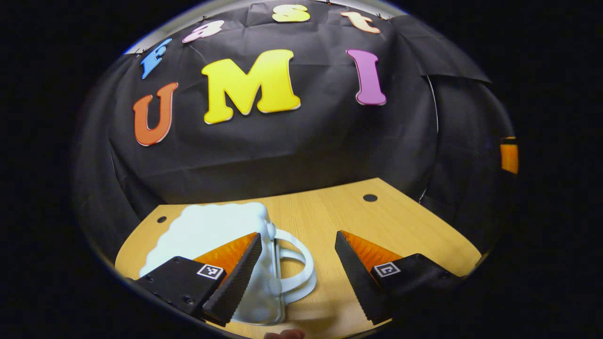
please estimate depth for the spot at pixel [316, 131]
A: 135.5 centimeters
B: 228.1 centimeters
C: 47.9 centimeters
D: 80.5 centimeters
C
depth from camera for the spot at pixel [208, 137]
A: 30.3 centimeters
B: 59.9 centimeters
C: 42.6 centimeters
C
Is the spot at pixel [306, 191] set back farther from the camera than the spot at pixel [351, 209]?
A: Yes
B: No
A
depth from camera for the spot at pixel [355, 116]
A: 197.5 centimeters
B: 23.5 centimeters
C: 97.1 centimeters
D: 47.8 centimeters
D
